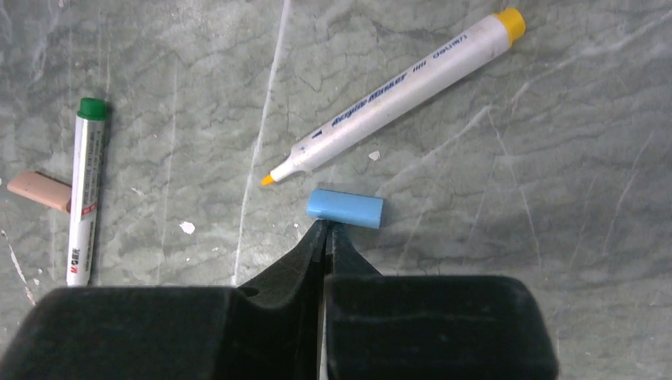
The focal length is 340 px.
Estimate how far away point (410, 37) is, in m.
0.12
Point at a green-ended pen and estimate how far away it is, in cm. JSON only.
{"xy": [82, 191], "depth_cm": 16.1}
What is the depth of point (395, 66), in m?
0.13
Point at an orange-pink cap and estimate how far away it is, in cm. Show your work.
Pixel: (38, 191)
Edge pixels: (15, 178), (69, 199)
Span in the image = √((69 - 15)² + (199 - 178)²) = 58 px
Real span ≈ 2.9 cm
Depth = focal length × real span / span in the image = 340 × 2.9 / 58 = 17.0 cm
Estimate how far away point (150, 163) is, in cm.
16.0
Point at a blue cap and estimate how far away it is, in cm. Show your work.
Pixel: (346, 207)
Edge pixels: (308, 202), (381, 214)
Span in the image = √((381 - 308)² + (214 - 202)²) = 74 px
Real span ≈ 3.1 cm
Depth = focal length × real span / span in the image = 340 × 3.1 / 74 = 14.2 cm
